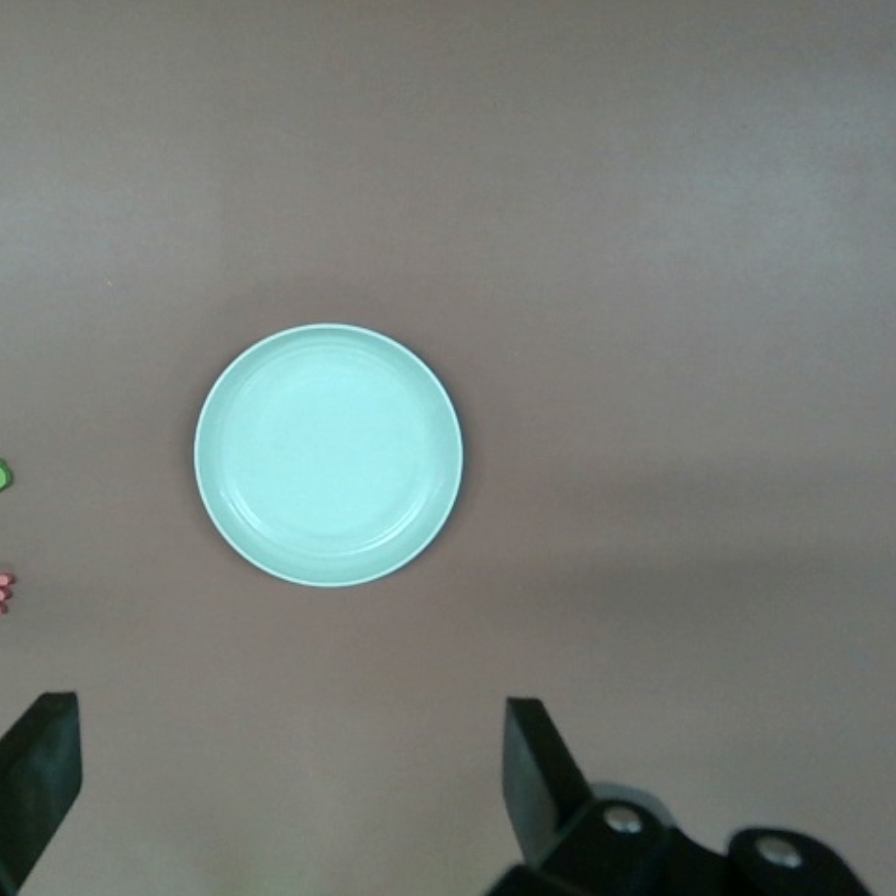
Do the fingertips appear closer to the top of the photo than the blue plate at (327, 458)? No.
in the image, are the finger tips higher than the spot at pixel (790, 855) Yes.
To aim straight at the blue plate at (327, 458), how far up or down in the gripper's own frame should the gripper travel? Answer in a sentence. The vertical component of the blue plate's offset from the gripper axis, in the wrist image, is 0.8 centimetres up.
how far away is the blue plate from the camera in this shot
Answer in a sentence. The camera is separated from the blue plate by 55.6 centimetres.
